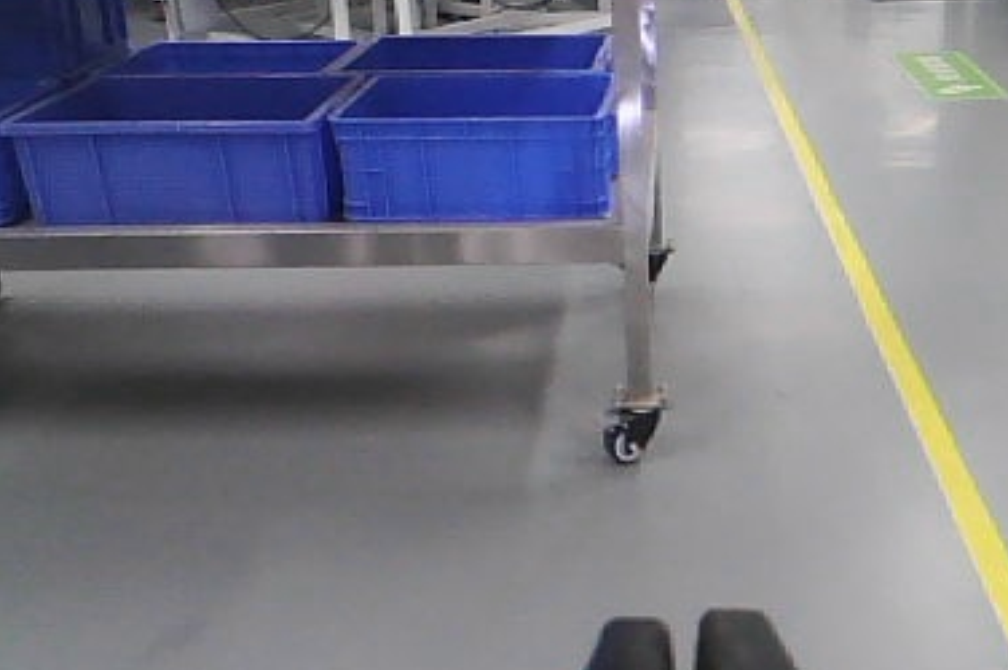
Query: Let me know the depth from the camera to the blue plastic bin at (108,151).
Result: About 1909 millimeters.
